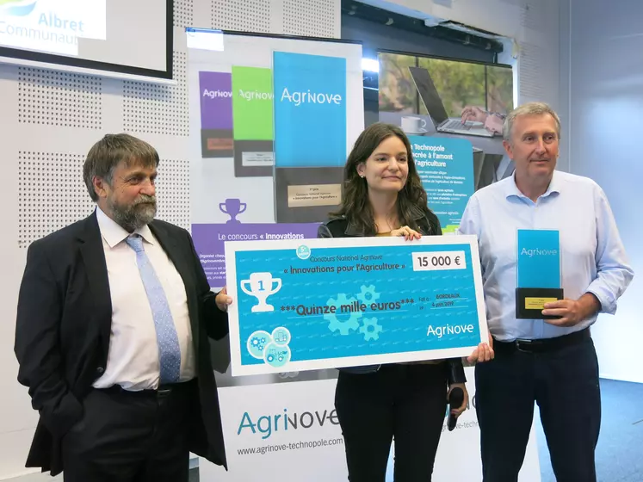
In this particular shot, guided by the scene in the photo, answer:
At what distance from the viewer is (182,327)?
176 cm

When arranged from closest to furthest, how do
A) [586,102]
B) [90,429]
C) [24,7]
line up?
1. [90,429]
2. [24,7]
3. [586,102]

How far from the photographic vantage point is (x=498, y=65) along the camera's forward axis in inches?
156

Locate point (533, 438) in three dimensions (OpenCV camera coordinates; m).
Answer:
(1.26, 1.18, 3.23)

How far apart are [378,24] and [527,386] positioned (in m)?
3.63

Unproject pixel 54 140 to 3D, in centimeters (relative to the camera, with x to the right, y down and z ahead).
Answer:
(-142, -53, 287)

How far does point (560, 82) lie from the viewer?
586cm

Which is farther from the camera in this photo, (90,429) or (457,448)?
(457,448)

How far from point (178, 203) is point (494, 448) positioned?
7.31 feet

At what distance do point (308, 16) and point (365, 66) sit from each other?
555 millimetres

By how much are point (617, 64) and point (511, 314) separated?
15.2ft

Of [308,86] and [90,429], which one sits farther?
[308,86]

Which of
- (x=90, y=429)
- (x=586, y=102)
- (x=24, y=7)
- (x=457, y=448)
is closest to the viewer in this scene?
(x=90, y=429)

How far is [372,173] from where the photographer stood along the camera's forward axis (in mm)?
1934

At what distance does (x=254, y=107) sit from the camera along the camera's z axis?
3.03 metres

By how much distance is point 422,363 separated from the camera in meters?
1.88

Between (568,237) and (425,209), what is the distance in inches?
21.5

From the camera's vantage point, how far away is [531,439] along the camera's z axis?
3225 mm

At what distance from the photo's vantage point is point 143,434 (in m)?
1.67

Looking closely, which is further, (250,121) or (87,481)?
(250,121)

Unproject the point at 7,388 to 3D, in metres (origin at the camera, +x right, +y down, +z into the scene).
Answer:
(-1.60, 0.75, 2.76)

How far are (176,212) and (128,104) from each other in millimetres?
678

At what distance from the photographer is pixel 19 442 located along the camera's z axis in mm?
2791
